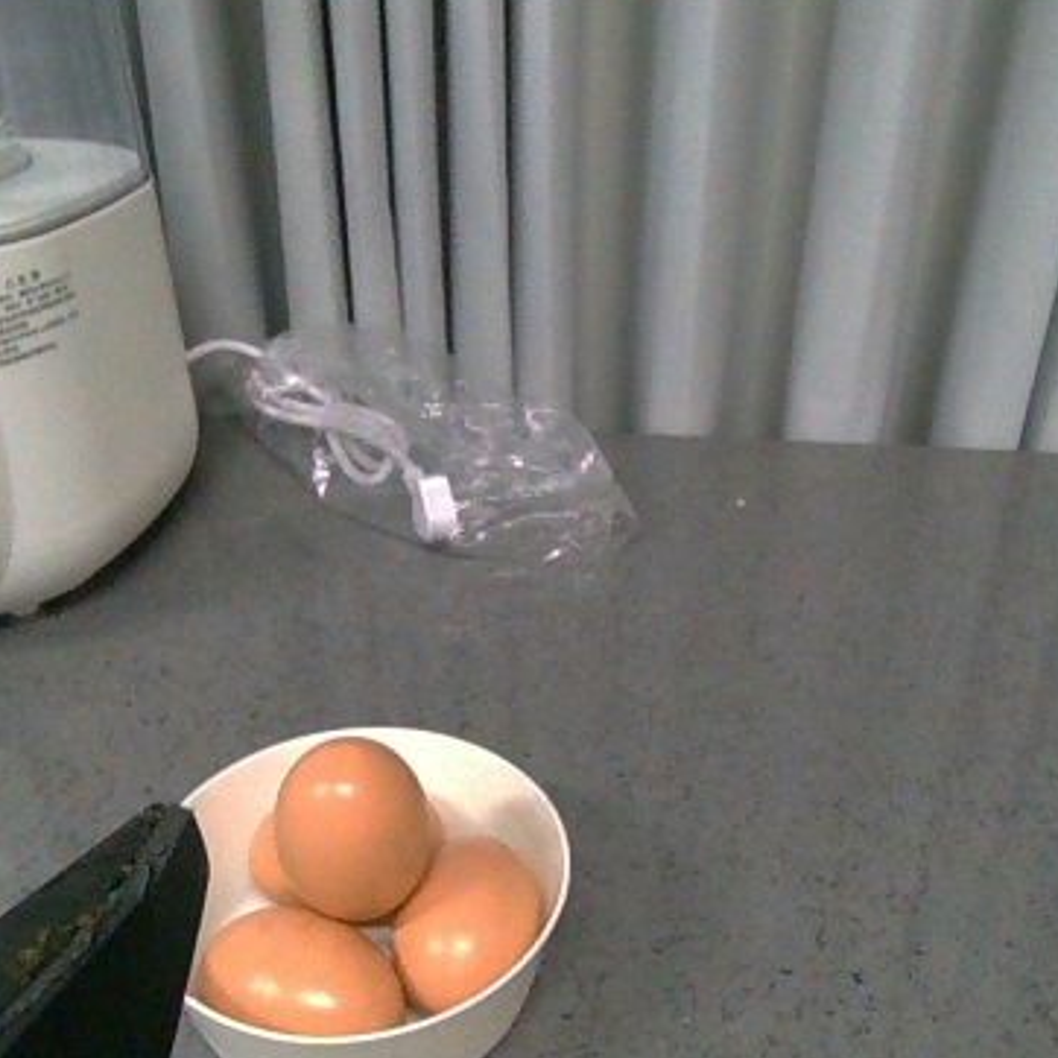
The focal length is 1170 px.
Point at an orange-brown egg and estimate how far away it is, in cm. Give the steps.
Location: (287, 968)
Endpoints: (295, 1034), (315, 913)
Size in the image = sqrt((315 - 295)^2 + (1034 - 913)^2) = 123 px
Physical size ≈ 3.2 cm
Distance = focal length * physical size / size in the image = 1170 * 3.2 / 123 = 30.4 cm
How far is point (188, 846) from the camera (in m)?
0.099
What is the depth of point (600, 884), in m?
0.384
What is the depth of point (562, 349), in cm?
71.6
